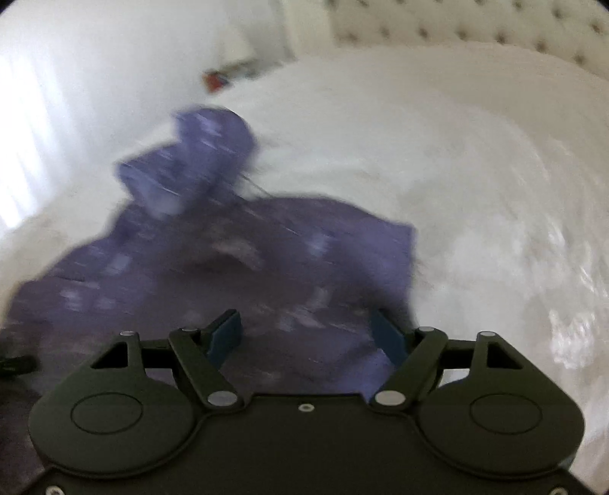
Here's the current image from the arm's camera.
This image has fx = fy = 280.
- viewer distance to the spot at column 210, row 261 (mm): 201
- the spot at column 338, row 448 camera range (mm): 43
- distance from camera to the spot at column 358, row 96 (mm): 497
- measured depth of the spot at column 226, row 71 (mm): 1304
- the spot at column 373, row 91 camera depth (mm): 503
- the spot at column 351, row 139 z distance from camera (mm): 347
